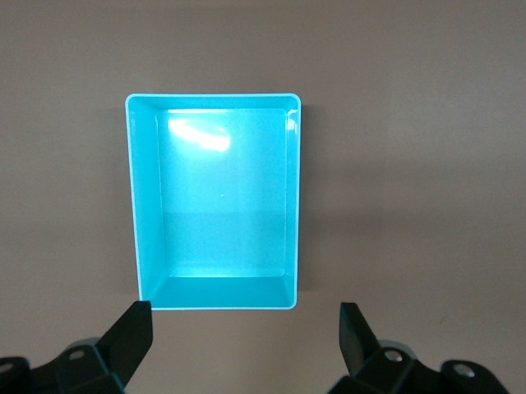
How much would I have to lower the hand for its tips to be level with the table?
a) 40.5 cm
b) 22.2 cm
a
